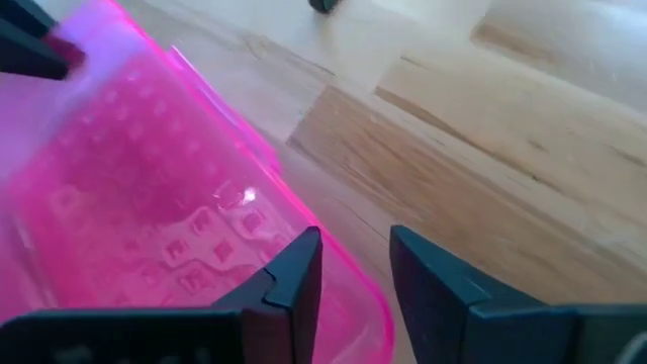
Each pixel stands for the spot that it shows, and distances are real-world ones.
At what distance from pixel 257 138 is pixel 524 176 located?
12.2 centimetres

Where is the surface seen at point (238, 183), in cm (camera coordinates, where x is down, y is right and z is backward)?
(0.0, -4.3, -15.5)

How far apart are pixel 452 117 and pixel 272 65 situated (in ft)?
0.321

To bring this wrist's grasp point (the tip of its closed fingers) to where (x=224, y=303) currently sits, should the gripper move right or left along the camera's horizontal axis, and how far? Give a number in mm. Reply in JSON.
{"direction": "left", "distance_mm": 29}

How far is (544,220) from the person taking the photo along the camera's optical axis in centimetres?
12.7

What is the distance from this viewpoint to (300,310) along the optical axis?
66mm

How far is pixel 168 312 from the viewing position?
3.5 cm

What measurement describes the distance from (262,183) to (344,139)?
0.144 feet

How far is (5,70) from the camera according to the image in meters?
0.167

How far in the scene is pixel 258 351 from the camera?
4.0 centimetres

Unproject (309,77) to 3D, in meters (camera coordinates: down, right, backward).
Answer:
(-0.056, -0.009, -0.170)

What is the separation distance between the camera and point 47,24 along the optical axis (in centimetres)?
18.6

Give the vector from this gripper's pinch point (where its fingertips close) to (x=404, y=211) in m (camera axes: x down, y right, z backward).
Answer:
(-0.007, 0.022, -0.030)

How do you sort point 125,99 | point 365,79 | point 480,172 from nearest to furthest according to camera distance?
1. point 480,172
2. point 365,79
3. point 125,99

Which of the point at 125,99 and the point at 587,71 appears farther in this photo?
the point at 125,99

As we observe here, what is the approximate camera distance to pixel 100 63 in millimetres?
193

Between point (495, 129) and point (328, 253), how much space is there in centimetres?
9.0

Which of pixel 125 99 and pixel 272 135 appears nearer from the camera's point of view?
pixel 272 135

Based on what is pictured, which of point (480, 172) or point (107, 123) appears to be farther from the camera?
point (107, 123)

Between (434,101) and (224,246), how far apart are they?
4.61 inches

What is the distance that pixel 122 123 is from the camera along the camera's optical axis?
0.180 metres

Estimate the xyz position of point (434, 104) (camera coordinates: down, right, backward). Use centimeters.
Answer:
(-3.7, 4.9, -15.1)

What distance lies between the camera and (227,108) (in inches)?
6.86

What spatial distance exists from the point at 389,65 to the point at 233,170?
0.093m

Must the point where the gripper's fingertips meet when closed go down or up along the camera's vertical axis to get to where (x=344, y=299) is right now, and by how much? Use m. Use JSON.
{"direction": "down", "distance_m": 0.029}

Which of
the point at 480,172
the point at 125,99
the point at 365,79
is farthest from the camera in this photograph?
the point at 125,99

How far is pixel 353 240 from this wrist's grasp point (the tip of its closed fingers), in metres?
0.031
